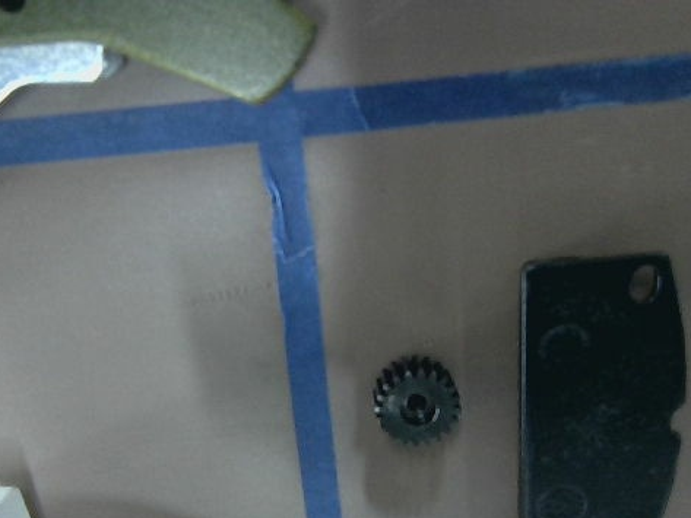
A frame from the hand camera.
Q1. is the dark toothed gear @ [418, 407] thinner than 0.3 in across
Return a boolean.
A1. false

Q2. I want to know how far the dark toothed gear @ [418, 407] is from the camera. Answer in inches. Number only.
A2. 6.8

